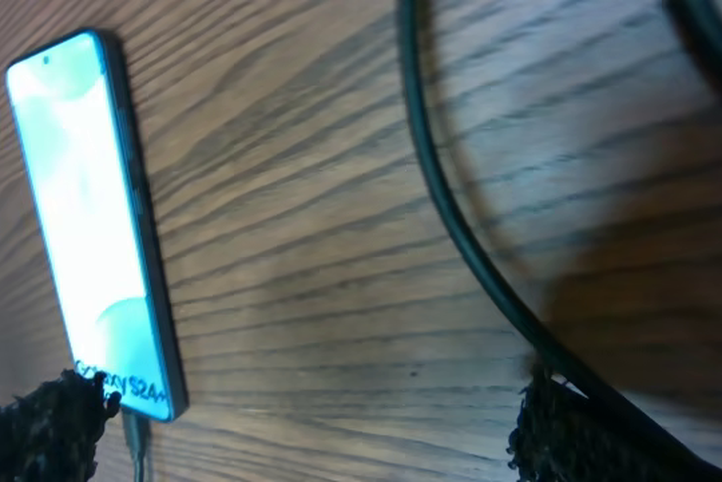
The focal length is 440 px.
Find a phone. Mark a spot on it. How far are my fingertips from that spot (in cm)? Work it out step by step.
Where the fingertips would meet: at (314, 398), depth ≈ 9.5 cm
Phone: at (68, 86), depth ≈ 17.0 cm
Ahead = object depth - fingertip depth = 17.0 - 9.5 = 7.5 cm
Right of the fingertips ≈ -9.7 cm
Down from the fingertips ≈ -9.5 cm
Distance = sqrt(ahead^2 + right^2 + down^2) = sqrt(7.5^2 + (-9.7)^2 + (-9.5)^2) = 15.5 cm
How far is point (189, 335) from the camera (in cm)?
17.8
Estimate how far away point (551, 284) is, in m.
0.102
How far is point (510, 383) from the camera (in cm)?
11.3
